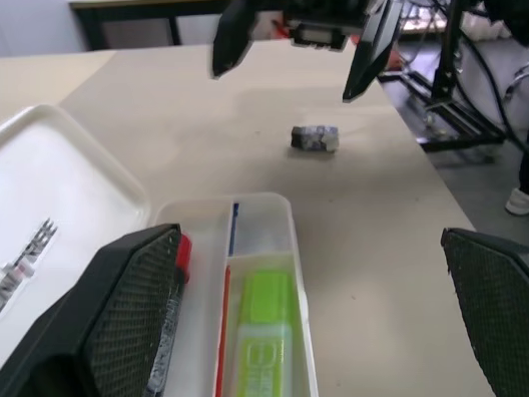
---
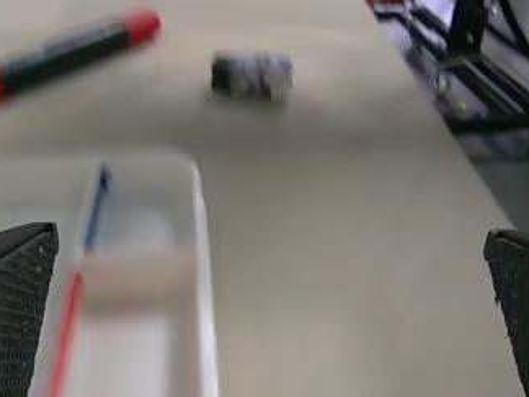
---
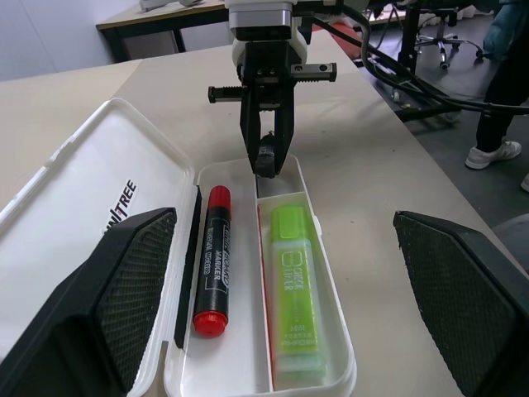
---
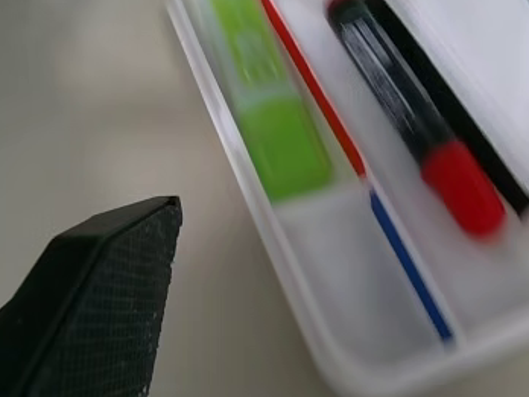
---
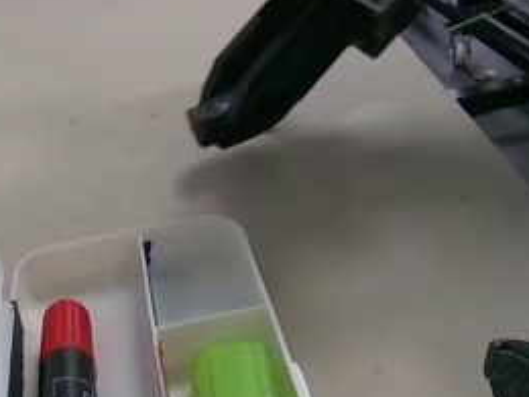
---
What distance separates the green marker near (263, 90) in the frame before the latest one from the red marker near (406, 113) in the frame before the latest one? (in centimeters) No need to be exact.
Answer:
5
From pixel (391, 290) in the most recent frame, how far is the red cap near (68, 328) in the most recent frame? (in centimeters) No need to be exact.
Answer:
11
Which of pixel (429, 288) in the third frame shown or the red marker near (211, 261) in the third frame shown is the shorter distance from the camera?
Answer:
pixel (429, 288) in the third frame shown
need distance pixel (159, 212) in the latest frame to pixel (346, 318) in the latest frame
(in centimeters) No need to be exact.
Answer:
10
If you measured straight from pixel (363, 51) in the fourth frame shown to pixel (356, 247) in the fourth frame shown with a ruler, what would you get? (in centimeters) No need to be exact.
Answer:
8
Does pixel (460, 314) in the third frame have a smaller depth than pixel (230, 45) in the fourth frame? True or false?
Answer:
True.
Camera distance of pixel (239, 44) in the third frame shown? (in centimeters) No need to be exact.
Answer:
26
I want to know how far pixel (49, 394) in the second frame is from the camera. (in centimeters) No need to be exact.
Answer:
17
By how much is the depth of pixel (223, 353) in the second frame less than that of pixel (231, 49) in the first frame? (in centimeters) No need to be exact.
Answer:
3
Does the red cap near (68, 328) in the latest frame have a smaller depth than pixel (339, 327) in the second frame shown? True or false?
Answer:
False.
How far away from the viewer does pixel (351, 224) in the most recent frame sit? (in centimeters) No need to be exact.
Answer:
32
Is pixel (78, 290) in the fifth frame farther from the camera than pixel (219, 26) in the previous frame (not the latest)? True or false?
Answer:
True.
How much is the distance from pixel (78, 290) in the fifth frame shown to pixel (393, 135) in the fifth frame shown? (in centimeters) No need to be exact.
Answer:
16
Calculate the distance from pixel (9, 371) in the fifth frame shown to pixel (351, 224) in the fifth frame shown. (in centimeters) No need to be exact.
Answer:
14
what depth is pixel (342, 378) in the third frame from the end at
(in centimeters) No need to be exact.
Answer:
14
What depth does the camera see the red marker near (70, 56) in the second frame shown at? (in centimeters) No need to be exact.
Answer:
35
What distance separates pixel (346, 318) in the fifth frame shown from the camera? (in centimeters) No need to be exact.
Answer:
27
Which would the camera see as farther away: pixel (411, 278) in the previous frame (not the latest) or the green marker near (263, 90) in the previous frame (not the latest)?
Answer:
green marker near (263, 90) in the previous frame (not the latest)
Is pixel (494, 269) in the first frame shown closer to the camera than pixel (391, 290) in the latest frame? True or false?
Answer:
True.
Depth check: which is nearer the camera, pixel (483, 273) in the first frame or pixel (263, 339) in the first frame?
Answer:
pixel (483, 273) in the first frame
